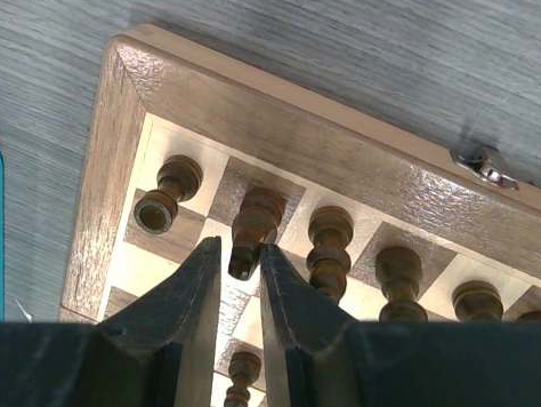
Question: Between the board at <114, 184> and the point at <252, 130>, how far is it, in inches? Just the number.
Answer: 2.5

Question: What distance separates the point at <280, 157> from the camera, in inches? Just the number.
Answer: 6.3

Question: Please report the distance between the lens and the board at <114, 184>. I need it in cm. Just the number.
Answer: 17.8

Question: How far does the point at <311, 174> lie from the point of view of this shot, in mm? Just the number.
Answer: 161

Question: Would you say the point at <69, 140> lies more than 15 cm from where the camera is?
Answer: yes

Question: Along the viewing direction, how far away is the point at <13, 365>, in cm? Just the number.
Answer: 3.1

